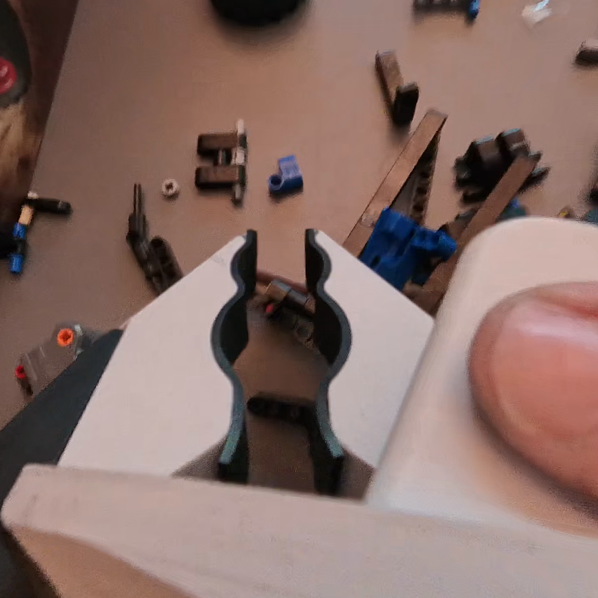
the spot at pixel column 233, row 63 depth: 0.230 m
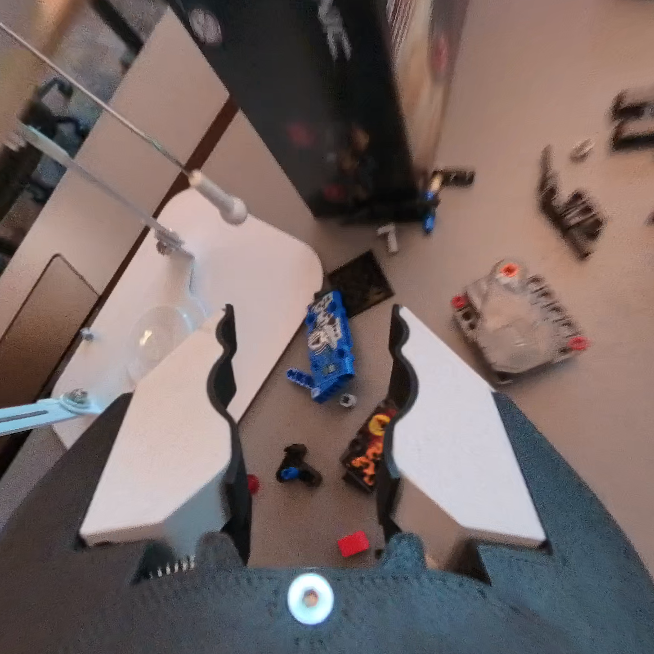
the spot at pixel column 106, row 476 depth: 0.067 m
